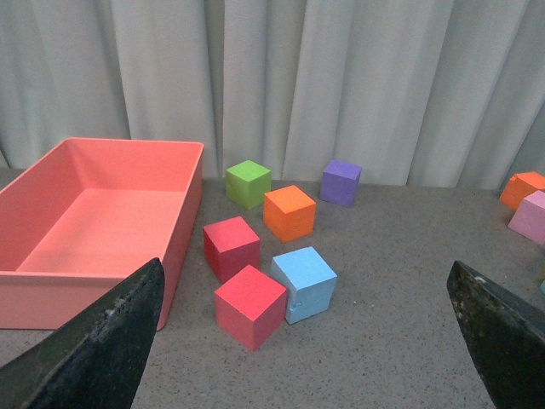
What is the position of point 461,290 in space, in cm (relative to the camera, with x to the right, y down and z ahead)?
(5.2, 2.2, 9.3)

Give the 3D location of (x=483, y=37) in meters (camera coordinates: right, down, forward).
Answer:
(0.359, -0.294, 0.572)

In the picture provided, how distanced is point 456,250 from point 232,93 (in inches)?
18.29

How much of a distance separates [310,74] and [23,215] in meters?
0.495

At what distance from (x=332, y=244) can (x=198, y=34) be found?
411 mm

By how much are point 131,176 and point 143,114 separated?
0.121 meters

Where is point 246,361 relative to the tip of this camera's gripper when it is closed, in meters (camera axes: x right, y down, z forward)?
(-0.038, 0.148, 0.269)

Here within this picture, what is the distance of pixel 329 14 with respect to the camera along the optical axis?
1.758ft

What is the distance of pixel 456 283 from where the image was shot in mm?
95

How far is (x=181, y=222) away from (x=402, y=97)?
1.486 ft

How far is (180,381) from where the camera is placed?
0.347 meters

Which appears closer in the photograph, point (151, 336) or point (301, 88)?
point (151, 336)

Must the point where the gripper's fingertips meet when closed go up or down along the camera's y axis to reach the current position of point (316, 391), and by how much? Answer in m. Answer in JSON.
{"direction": "down", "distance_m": 0.169}

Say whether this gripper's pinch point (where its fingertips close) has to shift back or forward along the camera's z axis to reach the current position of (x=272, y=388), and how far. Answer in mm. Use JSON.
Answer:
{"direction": "forward", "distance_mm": 246}

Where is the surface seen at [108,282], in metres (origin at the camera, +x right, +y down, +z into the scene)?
(-0.159, 0.071, 0.330)

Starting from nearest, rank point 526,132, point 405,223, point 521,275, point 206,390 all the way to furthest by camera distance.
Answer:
point 206,390
point 521,275
point 405,223
point 526,132

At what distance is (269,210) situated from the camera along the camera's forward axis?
55.4 centimetres

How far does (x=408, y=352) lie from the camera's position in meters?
0.394

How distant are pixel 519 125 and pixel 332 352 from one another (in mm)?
594

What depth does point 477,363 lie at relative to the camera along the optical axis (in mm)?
86

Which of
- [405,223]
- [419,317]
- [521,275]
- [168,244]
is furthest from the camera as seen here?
[405,223]

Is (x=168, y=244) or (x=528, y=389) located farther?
(x=168, y=244)

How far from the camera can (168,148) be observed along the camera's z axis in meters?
0.602

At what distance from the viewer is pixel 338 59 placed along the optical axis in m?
0.577

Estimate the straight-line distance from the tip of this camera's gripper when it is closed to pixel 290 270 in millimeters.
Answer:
308

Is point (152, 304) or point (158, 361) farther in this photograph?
point (158, 361)

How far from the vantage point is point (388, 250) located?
1.800 ft
